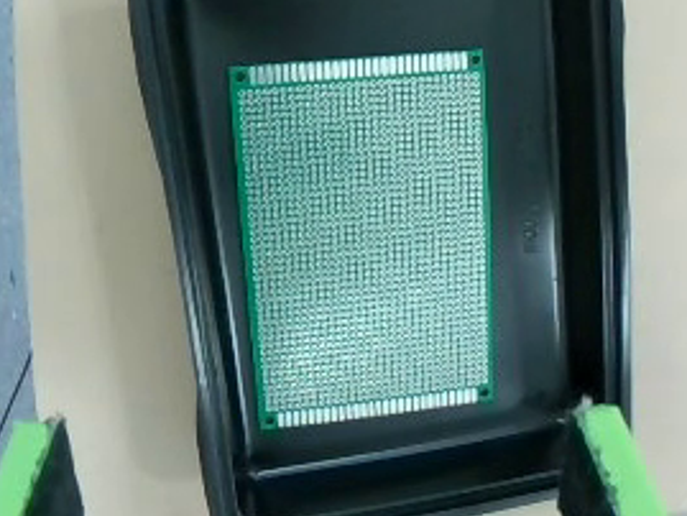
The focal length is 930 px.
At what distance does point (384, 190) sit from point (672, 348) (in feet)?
0.42

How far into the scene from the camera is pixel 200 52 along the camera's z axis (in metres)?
0.26

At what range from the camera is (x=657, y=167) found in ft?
0.99

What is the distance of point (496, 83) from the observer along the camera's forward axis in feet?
0.92

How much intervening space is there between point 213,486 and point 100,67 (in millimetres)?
131

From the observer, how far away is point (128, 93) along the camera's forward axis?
0.27 m

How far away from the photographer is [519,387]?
1.027 ft

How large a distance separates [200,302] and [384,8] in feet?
0.34

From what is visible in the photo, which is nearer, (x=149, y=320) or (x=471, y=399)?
(x=149, y=320)

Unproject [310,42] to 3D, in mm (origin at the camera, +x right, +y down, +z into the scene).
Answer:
(-10, -64, 267)

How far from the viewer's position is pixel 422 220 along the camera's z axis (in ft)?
0.95

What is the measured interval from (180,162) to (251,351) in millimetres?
74

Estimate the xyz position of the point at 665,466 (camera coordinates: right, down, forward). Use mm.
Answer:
(125, 83, 339)

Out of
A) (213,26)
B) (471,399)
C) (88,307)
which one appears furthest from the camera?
(471,399)

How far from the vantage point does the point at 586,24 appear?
0.25 m

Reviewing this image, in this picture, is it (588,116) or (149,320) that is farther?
(149,320)

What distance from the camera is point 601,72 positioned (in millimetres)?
256

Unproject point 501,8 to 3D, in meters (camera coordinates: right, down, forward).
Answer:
(0.049, -0.076, 0.274)

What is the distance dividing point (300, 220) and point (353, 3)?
6.8 centimetres

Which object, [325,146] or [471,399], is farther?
[471,399]

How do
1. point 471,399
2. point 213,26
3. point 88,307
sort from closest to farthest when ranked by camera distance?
point 213,26
point 88,307
point 471,399

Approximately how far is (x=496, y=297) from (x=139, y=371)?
119mm

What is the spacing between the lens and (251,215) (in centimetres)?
28.1
